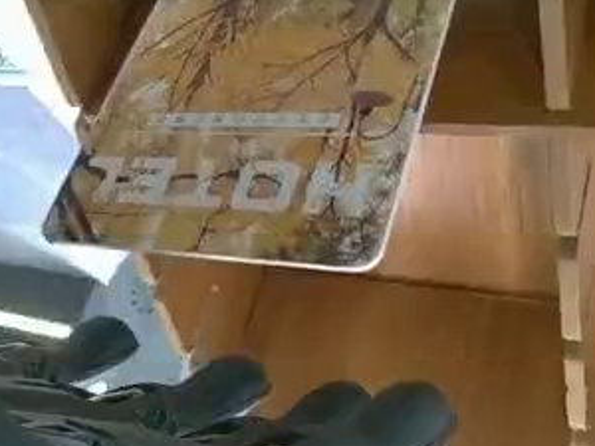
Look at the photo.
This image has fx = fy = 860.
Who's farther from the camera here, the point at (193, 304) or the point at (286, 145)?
the point at (193, 304)
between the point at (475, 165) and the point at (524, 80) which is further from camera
the point at (475, 165)
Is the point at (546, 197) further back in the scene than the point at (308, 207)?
yep
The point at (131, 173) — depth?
4.9 inches
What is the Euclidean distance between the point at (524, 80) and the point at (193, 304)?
4.7 inches
